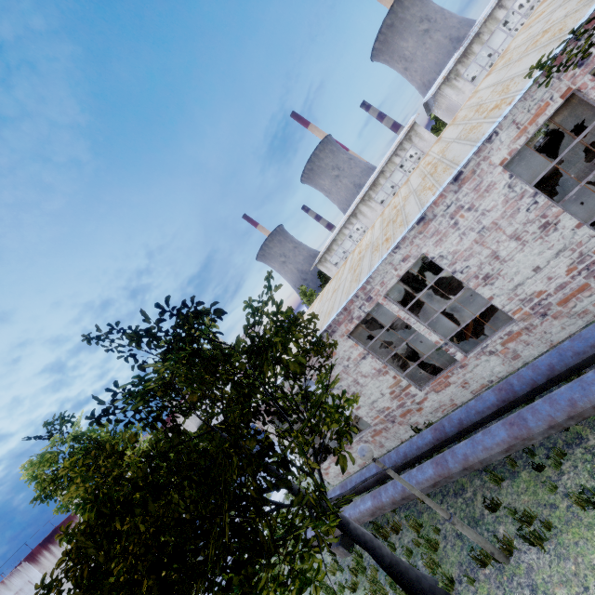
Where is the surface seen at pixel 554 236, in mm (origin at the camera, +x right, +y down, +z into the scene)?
(6086, -1442, 7043)

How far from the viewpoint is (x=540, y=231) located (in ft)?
23.3

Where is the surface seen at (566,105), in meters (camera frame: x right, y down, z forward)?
(13.33, -9.51, 14.73)

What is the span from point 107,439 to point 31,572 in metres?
59.3

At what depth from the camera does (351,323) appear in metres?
9.93

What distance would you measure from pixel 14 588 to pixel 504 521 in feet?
221

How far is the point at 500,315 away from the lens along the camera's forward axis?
10852 millimetres

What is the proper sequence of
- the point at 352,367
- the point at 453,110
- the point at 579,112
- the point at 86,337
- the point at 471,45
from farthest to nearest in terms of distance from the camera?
the point at 453,110 > the point at 471,45 > the point at 579,112 > the point at 352,367 > the point at 86,337

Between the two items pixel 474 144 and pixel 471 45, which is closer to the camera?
pixel 474 144

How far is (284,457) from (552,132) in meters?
19.1

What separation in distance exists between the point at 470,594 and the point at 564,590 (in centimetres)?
184

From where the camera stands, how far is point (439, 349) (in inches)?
390

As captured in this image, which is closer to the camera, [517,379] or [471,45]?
[517,379]

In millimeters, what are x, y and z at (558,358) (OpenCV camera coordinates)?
(5304, 1239, 6051)

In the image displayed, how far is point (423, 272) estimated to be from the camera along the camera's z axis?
20.1 meters

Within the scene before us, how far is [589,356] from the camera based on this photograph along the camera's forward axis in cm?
572

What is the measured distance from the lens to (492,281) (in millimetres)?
7906

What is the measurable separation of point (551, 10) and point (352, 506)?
14.7m

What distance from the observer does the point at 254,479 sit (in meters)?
3.17

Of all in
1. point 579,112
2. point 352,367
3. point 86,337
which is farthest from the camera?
point 579,112

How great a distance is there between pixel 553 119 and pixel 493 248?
44.1 feet

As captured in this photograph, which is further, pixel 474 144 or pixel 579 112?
pixel 579 112

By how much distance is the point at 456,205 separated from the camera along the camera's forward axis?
24.6 feet
